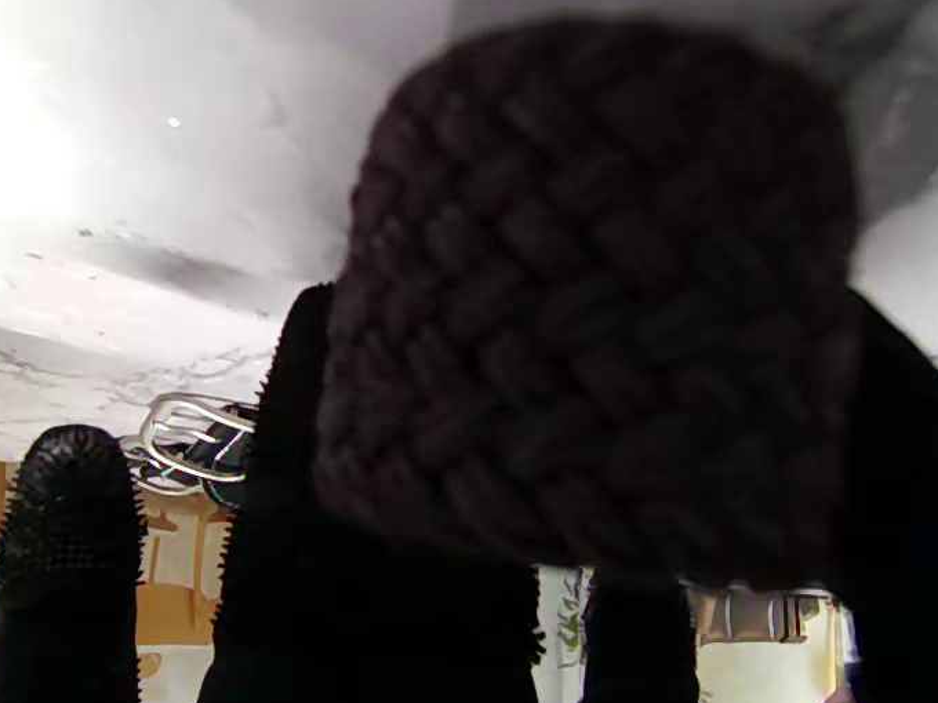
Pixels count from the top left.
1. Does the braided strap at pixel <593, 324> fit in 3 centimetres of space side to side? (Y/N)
N
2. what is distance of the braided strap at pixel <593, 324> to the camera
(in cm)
6.4 centimetres
